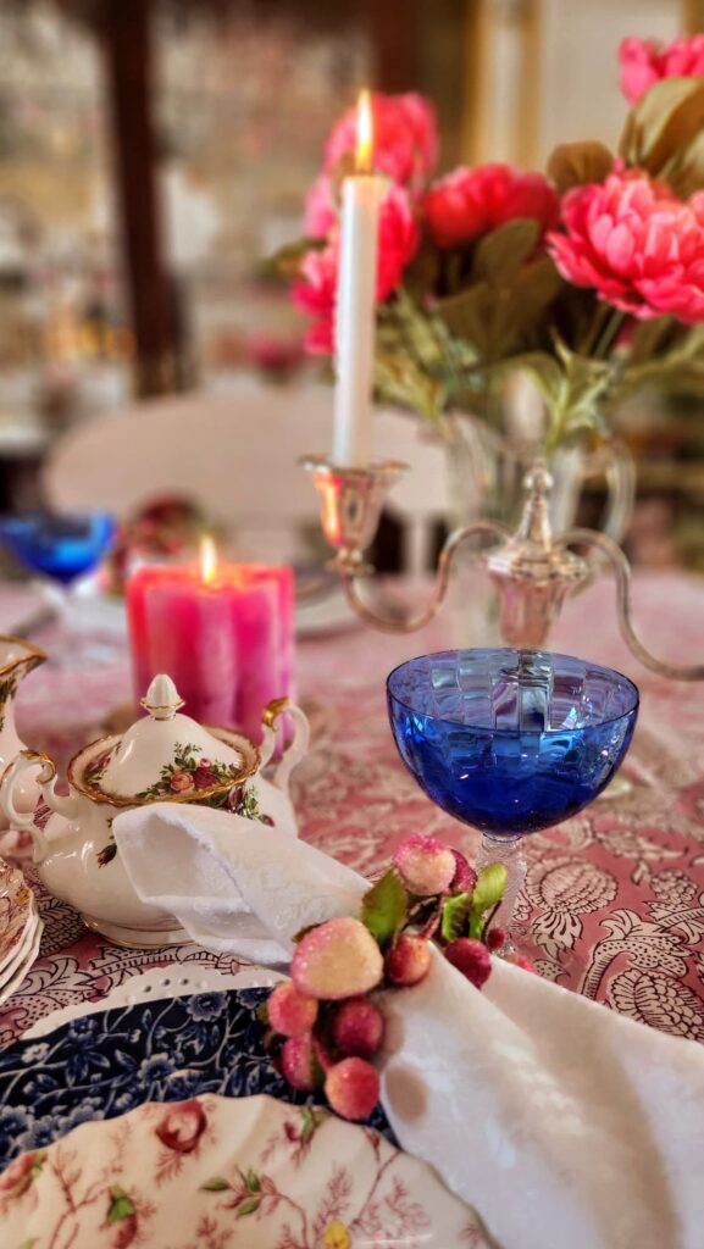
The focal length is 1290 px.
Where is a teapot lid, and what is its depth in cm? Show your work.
Pixel: (167, 756)
Opposite edges: (70, 778), (253, 745)
Size in pixels = √((253 − 70)² + (778 − 745)²) = 186 px
Actual size ≈ 7.3 cm
Depth = focal length × actual size / size in pixels = 1290 × 7.3 / 186 = 50.6 cm
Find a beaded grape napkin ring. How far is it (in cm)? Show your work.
Pixel: (375, 961)
Opposite edges: (286, 1077), (467, 865)
Size in pixels = √((467 − 286)² + (1077 − 865)²) = 279 px
Actual size ≈ 9.2 cm
Depth = focal length × actual size / size in pixels = 1290 × 9.2 / 279 = 42.5 cm
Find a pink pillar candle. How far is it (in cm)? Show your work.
Pixel: (215, 638)
Opposite edges: (131, 579), (293, 690)
Size in pixels = √((293 − 131)² + (690 − 579)²) = 196 px
Actual size ≈ 9.8 cm
Depth = focal length × actual size / size in pixels = 1290 × 9.8 / 196 = 64.5 cm
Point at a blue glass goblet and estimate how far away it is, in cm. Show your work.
Pixel: (509, 739)
Opposite edges: (392, 727), (624, 755)
Size in pixels = √((624 − 392)² + (755 − 727)²) = 234 px
Actual size ≈ 8.9 cm
Depth = focal length × actual size / size in pixels = 1290 × 8.9 / 234 = 49.1 cm
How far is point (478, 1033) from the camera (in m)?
0.416
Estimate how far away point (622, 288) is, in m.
0.597
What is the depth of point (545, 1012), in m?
0.438
